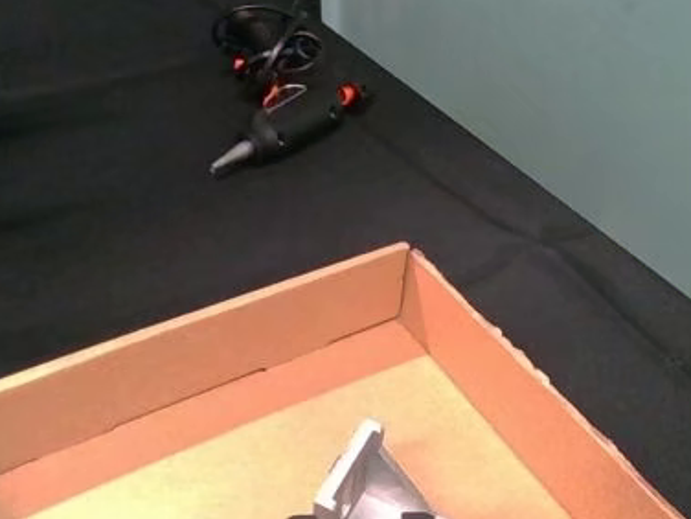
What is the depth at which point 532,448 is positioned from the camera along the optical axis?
0.262m

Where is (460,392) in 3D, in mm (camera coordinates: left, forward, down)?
(-46, 292, 54)

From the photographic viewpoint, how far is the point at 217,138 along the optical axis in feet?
1.393

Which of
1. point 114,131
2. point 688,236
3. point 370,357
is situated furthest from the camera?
point 688,236

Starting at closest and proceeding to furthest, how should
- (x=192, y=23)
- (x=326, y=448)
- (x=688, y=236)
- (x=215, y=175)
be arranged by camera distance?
(x=326, y=448)
(x=215, y=175)
(x=192, y=23)
(x=688, y=236)

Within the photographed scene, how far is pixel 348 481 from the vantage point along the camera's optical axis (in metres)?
0.214

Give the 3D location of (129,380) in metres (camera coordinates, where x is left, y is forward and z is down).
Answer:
(0.078, 0.257, 0.044)

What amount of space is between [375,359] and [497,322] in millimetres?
61

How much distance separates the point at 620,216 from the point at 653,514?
0.543 m

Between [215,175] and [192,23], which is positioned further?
[192,23]

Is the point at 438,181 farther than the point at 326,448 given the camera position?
Yes

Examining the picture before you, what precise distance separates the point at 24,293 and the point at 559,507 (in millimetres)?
240

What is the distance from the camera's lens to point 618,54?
669 mm

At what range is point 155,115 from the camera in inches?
17.34

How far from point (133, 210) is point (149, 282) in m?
0.056

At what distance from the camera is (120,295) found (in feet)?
1.058

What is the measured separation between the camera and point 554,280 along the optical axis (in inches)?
13.61

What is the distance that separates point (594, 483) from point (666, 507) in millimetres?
25

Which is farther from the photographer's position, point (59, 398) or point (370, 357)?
point (370, 357)

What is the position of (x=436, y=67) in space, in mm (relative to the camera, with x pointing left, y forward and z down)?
(-111, 907, -236)

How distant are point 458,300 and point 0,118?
0.309m

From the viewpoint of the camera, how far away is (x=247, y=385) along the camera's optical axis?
0.286m

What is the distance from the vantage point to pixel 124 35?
1.713ft
